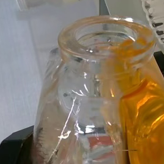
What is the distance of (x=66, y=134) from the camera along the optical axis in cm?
7.2

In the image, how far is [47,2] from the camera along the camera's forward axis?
504mm

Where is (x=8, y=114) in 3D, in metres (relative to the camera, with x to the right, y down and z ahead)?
(-0.212, 0.093, 0.667)

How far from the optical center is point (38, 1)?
498mm

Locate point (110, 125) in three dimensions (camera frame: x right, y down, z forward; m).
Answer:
(0.009, 0.014, 0.074)

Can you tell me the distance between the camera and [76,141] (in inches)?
2.79

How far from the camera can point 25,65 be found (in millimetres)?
672

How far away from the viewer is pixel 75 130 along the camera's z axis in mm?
72

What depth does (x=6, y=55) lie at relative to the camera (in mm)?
675

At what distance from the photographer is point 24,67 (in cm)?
67.2

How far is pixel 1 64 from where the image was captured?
67.4 centimetres
